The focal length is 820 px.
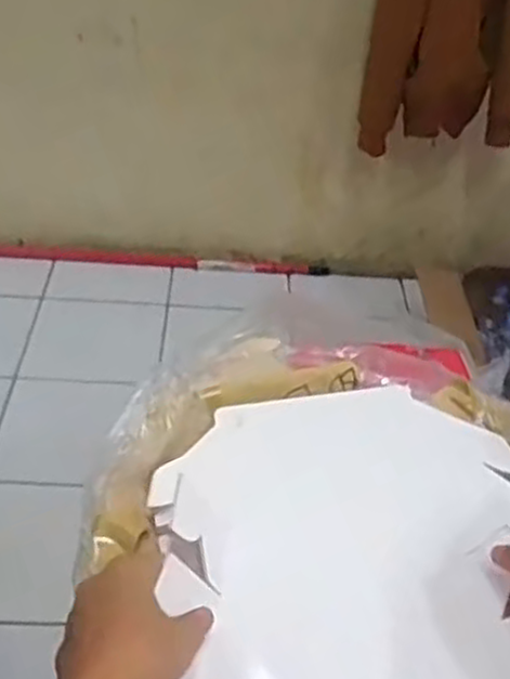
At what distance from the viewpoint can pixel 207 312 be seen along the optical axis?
6.078 ft

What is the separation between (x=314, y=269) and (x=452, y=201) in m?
0.376

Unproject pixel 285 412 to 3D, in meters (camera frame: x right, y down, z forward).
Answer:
(0.025, 0.060, 0.669)

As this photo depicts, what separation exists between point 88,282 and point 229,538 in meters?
1.288

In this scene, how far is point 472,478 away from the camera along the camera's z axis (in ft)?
2.074

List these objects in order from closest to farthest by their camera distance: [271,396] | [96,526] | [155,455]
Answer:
[96,526]
[155,455]
[271,396]

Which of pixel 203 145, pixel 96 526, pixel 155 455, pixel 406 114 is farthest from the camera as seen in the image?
pixel 203 145

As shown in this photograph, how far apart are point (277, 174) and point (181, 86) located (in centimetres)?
28.9

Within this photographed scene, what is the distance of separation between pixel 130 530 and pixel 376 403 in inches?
9.22

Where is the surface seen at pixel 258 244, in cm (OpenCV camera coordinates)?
(1.0, -23.3, 208.0)

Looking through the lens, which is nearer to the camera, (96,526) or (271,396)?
(96,526)

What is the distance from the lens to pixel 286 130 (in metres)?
1.888

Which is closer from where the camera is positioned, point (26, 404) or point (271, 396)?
point (271, 396)

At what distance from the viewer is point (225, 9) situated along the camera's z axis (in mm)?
1765

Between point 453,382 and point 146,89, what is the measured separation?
138.0 cm

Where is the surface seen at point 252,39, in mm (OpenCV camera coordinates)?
(-3, -626, 1788)

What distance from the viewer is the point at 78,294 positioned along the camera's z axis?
1827 mm

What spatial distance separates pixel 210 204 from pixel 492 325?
2.397ft

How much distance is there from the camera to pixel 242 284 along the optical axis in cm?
194.7

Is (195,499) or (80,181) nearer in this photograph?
(195,499)

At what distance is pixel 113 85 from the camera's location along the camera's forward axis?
1883 millimetres

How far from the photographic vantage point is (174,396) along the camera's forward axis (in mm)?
642

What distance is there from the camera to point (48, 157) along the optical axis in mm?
1949
